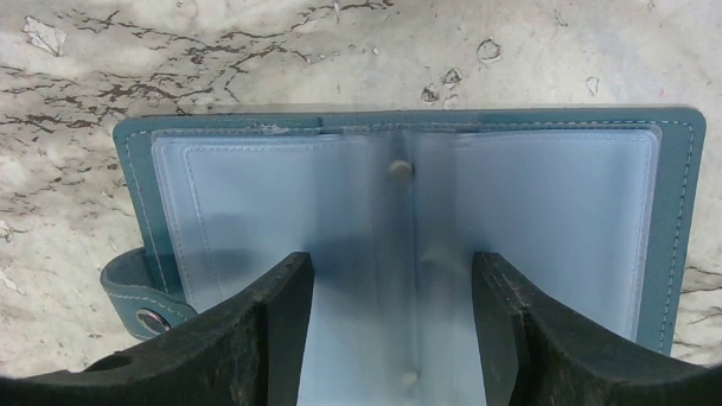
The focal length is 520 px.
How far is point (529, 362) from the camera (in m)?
0.088
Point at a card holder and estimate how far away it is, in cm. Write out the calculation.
Position in the image: (402, 214)
Opposite edges: (101, 274), (684, 265)
Span in pixels = √((684 - 101)² + (274 - 265)²) = 583 px
Physical span ≈ 17.1 cm
Distance from the camera = focal length · physical span / span in pixels = 520 · 17.1 / 583 = 15.3 cm
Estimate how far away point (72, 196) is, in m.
0.158
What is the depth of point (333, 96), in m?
0.140
